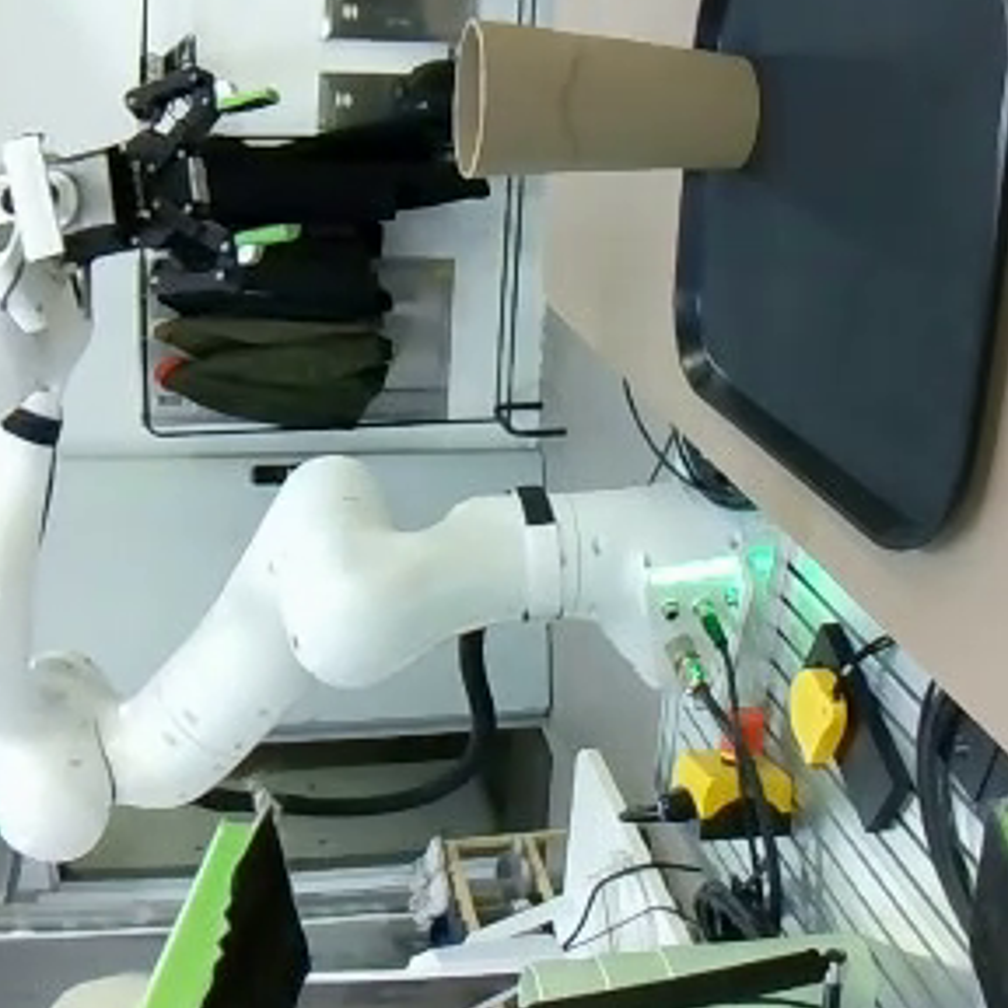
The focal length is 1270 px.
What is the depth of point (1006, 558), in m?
0.471
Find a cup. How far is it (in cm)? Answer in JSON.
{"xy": [551, 99], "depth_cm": 62.9}
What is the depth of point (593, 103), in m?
0.638
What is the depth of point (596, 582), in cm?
103.6
